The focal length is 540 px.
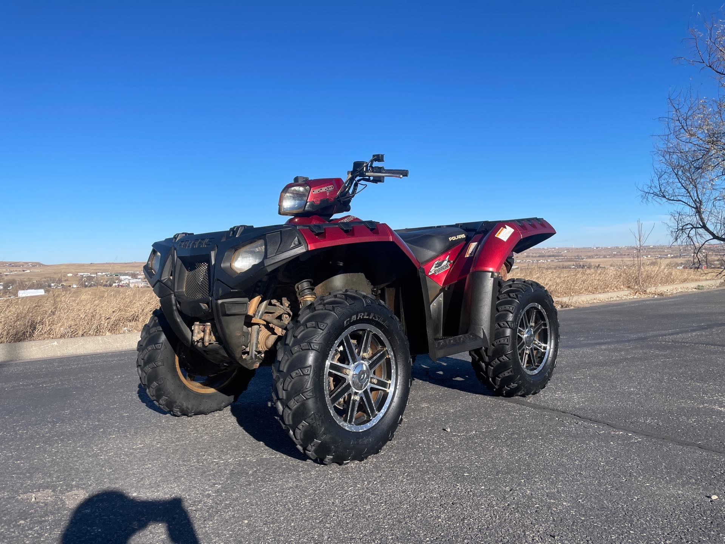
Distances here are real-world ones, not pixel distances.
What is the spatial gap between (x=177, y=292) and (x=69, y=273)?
28.7 metres

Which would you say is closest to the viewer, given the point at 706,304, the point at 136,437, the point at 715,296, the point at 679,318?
the point at 136,437

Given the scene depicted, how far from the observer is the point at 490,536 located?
2.36 m

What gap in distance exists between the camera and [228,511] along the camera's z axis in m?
2.67

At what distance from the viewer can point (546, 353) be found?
5.02 m

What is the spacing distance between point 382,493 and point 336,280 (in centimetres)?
162

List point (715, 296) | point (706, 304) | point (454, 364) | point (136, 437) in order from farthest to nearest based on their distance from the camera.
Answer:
point (715, 296) → point (706, 304) → point (454, 364) → point (136, 437)

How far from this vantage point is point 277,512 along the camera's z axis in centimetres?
265

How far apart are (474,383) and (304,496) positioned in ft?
9.77

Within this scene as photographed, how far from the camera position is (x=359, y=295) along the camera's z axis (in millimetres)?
3453

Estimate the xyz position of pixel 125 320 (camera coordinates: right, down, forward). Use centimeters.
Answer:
(-448, 92, 1018)

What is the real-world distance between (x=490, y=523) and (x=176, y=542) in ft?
4.64

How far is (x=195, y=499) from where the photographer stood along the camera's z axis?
111 inches

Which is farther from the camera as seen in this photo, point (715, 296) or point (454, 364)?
point (715, 296)

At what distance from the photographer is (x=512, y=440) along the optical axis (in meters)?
3.61

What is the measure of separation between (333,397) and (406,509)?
0.83 m

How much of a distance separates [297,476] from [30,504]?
1.40 meters

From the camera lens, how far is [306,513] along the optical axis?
263 cm

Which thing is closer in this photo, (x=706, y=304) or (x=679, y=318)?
(x=679, y=318)

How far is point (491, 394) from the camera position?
4.88 metres

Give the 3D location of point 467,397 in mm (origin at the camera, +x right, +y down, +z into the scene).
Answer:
(941, 1120, 4820)

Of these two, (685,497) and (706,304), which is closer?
(685,497)

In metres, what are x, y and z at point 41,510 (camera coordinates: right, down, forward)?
(-1.65, 1.22, 2.76)
